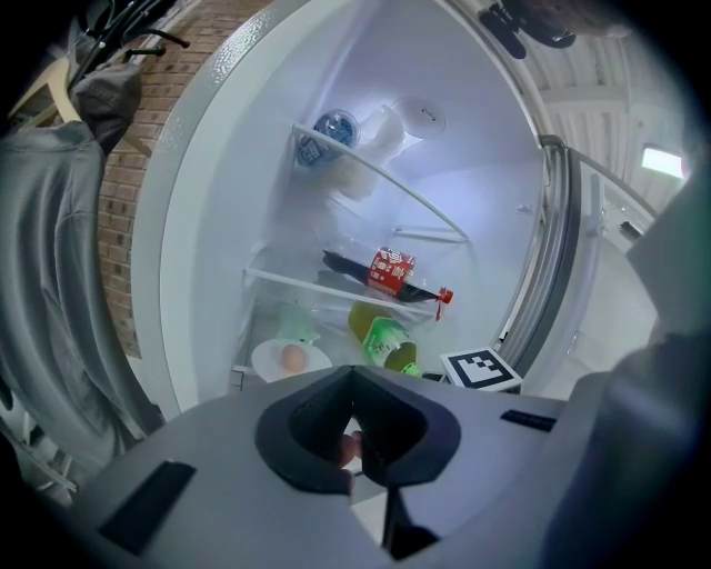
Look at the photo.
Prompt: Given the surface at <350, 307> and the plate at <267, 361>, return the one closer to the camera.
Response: plate at <267, 361>

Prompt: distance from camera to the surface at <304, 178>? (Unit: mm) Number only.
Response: 419

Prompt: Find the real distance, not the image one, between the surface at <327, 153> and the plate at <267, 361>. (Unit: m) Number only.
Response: 0.370

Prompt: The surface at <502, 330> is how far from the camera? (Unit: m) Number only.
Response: 0.250

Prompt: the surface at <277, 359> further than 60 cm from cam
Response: nope

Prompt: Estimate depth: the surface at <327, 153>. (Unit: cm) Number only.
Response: 23.7

